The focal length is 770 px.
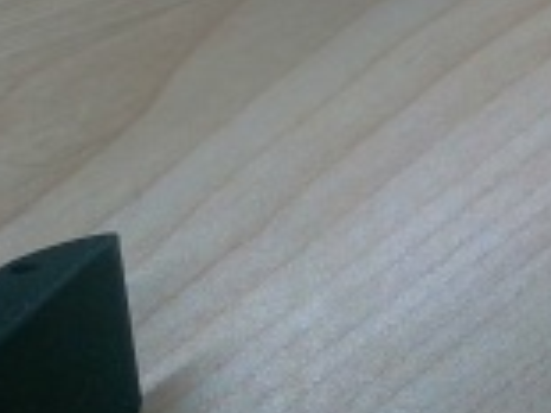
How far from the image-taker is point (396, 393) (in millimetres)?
76

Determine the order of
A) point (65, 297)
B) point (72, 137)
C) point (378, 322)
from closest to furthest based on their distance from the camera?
1. point (65, 297)
2. point (378, 322)
3. point (72, 137)

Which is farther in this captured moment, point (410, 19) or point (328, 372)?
point (410, 19)

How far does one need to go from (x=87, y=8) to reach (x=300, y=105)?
0.126ft

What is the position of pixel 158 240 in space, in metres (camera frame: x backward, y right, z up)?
(-0.092, -0.013, -0.004)

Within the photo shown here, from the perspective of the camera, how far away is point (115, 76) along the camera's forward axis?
110 millimetres

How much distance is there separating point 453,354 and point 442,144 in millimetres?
29

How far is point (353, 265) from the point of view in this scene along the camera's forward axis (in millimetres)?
85

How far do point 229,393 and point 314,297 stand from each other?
0.043ft

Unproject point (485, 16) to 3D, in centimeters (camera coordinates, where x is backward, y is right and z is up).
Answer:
(-10.6, 3.0, 2.7)

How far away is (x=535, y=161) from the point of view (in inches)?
3.53

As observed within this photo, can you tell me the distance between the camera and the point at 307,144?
0.097m

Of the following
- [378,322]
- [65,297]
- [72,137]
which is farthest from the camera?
[72,137]

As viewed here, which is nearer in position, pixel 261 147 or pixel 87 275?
pixel 87 275

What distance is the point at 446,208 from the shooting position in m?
0.088

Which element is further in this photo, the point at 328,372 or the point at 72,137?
the point at 72,137

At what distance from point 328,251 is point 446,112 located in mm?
25

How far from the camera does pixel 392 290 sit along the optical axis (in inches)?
3.25

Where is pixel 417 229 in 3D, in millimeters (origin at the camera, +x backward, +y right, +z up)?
(-87, 16, -3)

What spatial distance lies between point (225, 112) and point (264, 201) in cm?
1.6

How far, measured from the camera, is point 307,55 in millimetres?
107

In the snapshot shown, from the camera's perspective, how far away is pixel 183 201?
9.5cm
